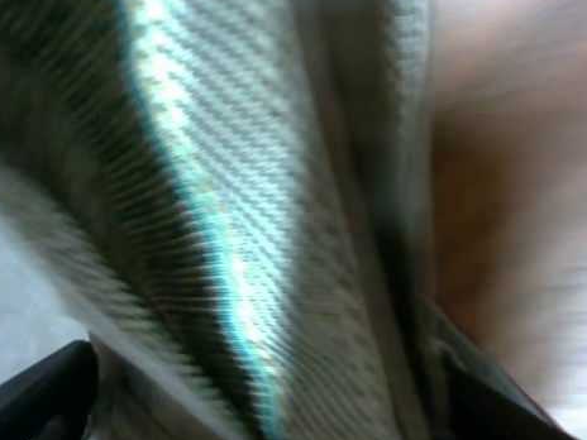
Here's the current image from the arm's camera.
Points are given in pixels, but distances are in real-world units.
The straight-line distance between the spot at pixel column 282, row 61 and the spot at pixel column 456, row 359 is 3 inches.
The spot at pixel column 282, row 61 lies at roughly 3 inches from the camera.
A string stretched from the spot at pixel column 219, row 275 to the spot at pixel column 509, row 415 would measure 2 inches.
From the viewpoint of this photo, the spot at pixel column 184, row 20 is 3 inches away.
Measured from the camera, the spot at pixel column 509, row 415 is 3 inches away.
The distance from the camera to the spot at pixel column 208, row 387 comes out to 4 inches.
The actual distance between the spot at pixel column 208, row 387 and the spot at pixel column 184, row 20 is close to 3 inches.
